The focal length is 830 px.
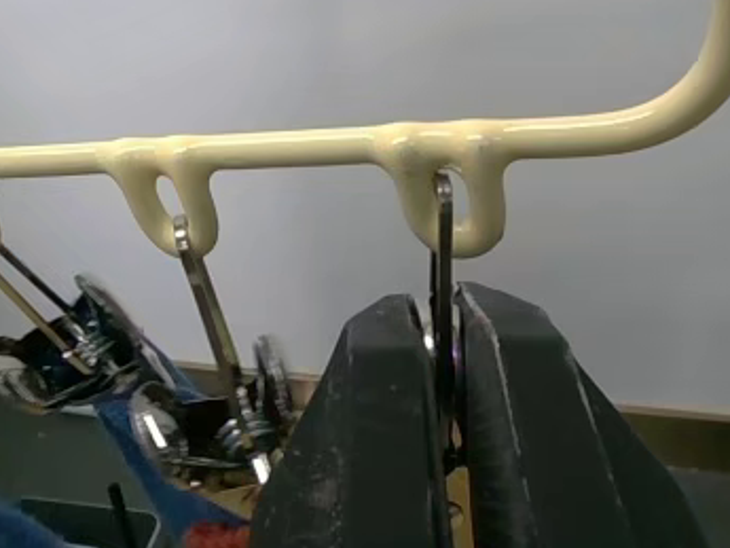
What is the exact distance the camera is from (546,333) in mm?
85

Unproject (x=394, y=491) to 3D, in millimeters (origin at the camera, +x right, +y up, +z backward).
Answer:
(2, -17, -66)

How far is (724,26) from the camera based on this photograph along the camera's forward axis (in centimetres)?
9.3

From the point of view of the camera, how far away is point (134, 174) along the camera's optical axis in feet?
0.475

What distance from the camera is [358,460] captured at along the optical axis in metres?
0.069

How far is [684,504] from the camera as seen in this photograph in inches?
2.71

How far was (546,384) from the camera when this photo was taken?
7.7 centimetres

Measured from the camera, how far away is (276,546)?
0.214 ft

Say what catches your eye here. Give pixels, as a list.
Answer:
- thin metal clip (439,233)

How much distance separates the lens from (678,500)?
0.069 metres
